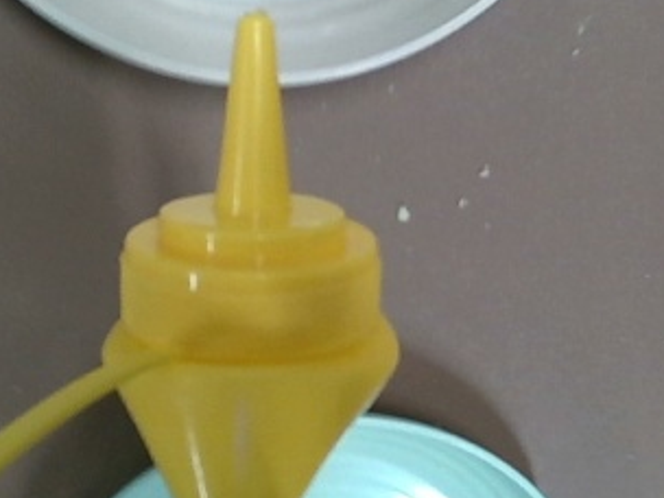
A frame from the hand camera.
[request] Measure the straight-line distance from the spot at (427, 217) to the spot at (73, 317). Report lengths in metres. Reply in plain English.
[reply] Taking depth into account, the spot at (427, 217) and the spot at (73, 317) are 0.120 m apart.
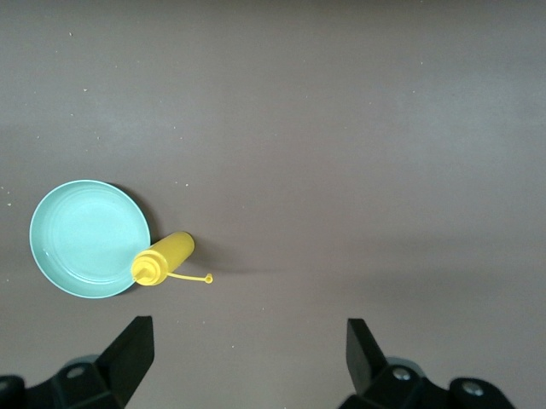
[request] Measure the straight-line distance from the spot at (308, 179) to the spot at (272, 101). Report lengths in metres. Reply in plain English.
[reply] Taking depth into account, the spot at (308, 179) and the spot at (272, 101) are 0.138 m apart.
